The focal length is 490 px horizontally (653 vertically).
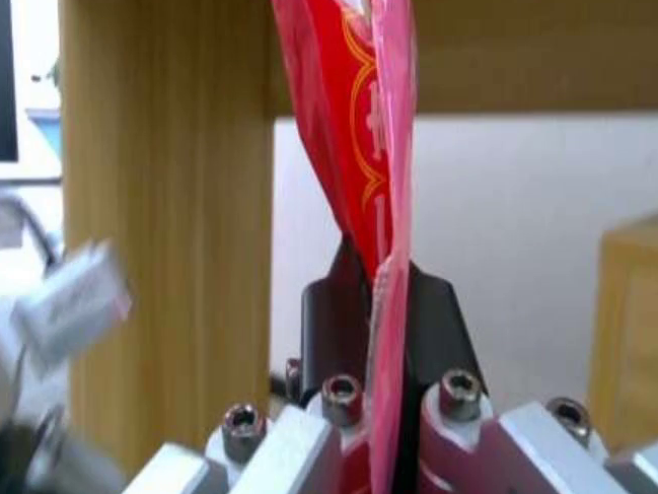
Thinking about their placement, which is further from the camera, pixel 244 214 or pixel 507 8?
pixel 244 214

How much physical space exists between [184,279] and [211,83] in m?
0.240

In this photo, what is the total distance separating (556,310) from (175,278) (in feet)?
2.121

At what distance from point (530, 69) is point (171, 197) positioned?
521mm

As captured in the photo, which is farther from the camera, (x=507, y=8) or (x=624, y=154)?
(x=624, y=154)

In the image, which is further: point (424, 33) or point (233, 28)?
point (233, 28)

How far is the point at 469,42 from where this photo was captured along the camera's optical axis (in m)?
0.602

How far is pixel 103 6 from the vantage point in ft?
2.182

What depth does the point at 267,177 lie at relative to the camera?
0.886 metres

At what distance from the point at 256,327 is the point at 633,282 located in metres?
0.725

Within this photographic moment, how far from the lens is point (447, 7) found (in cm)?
61.9

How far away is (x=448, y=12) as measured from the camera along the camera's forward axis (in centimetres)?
61.9

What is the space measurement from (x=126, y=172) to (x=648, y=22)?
64.8 cm

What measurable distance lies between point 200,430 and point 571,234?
2.225 ft

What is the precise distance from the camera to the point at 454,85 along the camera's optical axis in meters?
0.622

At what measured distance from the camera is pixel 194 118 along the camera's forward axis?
2.564ft

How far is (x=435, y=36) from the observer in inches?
24.84

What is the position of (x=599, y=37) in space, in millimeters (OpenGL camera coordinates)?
(279, 162, -515)

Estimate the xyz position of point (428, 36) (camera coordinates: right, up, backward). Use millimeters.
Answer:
(126, 201, -634)

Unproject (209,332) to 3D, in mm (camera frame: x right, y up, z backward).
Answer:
(-204, -109, -836)

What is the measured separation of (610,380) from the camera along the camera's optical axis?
0.269m
